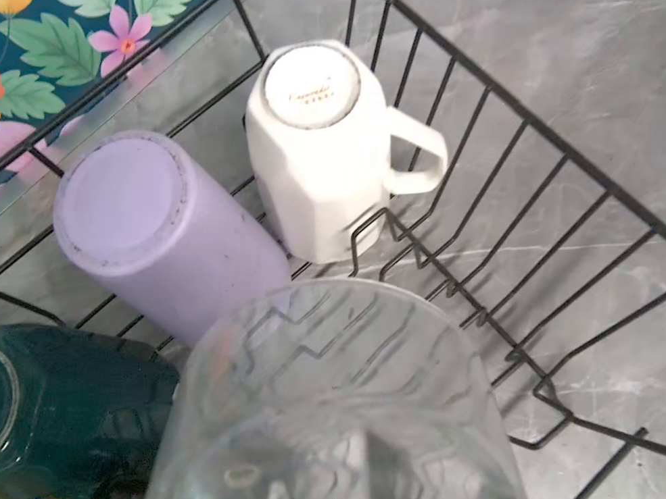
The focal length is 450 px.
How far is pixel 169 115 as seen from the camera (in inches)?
15.44

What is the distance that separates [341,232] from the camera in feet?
0.86

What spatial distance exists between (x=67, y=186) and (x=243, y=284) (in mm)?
86

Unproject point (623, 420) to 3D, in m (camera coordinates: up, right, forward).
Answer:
(-0.103, 0.186, 0.280)

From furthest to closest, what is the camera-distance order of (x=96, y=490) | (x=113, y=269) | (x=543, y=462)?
(x=543, y=462)
(x=96, y=490)
(x=113, y=269)

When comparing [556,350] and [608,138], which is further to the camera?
[608,138]

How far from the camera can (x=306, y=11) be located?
412 millimetres

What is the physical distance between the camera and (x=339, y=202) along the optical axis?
23.6 centimetres

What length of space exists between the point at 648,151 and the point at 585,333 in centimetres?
14.3

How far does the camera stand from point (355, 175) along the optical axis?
227 millimetres

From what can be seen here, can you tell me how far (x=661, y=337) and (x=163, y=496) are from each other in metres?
0.33

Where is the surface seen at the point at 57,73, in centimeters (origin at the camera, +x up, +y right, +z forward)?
(13.4, -22.5, 38.7)

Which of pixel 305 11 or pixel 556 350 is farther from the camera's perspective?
pixel 305 11

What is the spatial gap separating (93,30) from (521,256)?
37.9cm

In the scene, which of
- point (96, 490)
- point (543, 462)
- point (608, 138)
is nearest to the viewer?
point (96, 490)

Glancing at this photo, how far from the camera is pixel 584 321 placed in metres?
0.30

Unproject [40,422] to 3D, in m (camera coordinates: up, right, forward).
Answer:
(-0.066, -0.118, 0.183)

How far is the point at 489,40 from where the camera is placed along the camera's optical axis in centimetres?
38.2

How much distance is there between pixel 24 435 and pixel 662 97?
0.45 m

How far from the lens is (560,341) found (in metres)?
0.30

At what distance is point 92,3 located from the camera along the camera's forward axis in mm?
374

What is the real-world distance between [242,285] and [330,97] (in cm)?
9.6

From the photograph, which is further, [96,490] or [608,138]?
[608,138]
